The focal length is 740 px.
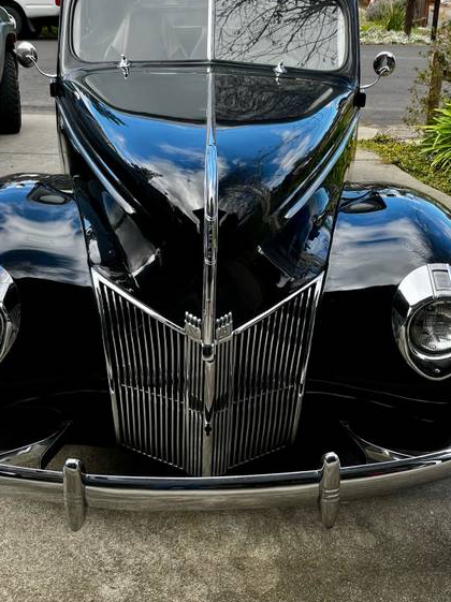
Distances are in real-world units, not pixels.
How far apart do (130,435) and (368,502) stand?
95cm

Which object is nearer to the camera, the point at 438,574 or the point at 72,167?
the point at 438,574

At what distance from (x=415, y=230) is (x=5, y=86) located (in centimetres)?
622

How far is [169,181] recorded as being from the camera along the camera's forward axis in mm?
2249

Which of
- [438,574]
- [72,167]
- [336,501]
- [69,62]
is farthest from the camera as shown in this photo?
[69,62]

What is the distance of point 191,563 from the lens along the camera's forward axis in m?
2.35

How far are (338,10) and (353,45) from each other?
0.64ft

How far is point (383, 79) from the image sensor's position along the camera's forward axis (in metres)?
12.1

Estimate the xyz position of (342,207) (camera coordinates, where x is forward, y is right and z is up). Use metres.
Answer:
(2.54, 0.40, 0.32)

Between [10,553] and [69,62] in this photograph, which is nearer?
[10,553]

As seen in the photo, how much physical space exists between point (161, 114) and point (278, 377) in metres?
1.15

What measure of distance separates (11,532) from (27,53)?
9.54 ft

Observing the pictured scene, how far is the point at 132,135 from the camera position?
2.56m

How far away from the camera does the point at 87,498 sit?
1.97m

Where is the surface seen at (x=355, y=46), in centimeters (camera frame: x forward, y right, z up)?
(368, 66, 129)

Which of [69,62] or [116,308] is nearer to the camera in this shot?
[116,308]

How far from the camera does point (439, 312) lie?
2.15 metres

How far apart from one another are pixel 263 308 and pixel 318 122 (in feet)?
3.43

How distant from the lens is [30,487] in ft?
6.56

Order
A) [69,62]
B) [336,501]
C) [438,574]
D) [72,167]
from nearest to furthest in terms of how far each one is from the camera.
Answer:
[336,501] → [438,574] → [72,167] → [69,62]

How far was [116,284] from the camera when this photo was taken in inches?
83.3

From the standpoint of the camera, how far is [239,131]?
2521 mm

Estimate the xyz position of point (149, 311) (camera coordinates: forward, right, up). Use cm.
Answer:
(205, -21, -3)
